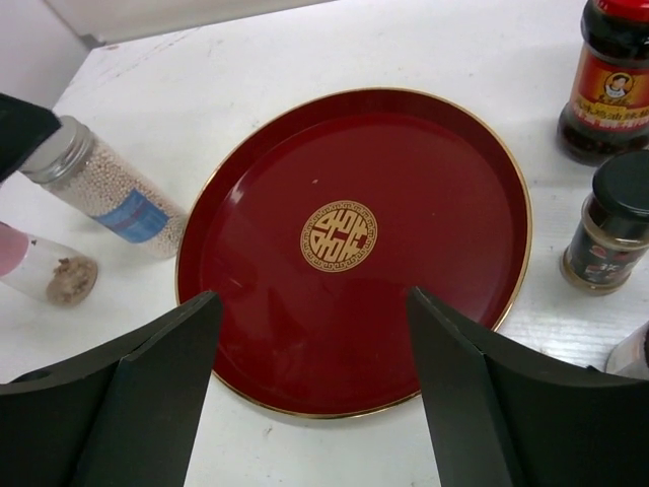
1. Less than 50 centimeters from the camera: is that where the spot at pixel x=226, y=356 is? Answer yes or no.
Yes.
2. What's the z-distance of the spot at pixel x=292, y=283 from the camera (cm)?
~34.6 centimeters.
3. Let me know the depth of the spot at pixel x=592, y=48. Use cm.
~23.5 centimeters.
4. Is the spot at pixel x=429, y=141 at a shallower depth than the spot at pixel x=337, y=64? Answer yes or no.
Yes.
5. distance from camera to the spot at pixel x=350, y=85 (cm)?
~43.8 centimeters.
